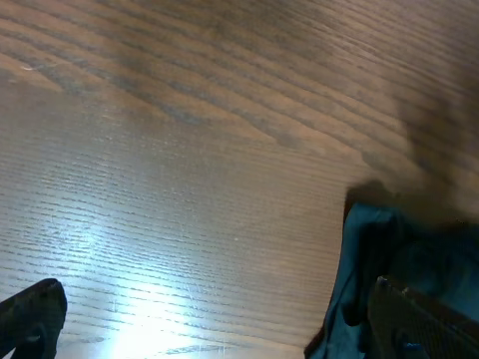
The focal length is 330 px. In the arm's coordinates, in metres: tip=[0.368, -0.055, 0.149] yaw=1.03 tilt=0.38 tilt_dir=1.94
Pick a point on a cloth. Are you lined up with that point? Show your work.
Cloth: at (451, 263)
Spot straight below the gripper: (166, 192)
Error right in the image ≈ 0.240 m
Error up in the image ≈ -0.066 m
Image right, in the arm's axes = (cos(yaw), sin(yaw)) = (cos(1.03), sin(1.03)) = (0.515, 0.857)
Image up, in the arm's axes = (-sin(yaw), cos(yaw)) = (-0.857, 0.515)
Move = error right · image right + error up · image up = 0.240 · (0.515, 0.857) + (-0.066) · (-0.857, 0.515) = (0.180, 0.172) m
New position = tip + move = (0.368, -0.055) + (0.180, 0.172) = (0.548, 0.117) m
Length of the move = √(0.180² + 0.172²) = 0.249 m
Lined up (within 0.02 m)? 0.249 ≥ 0.02, so no
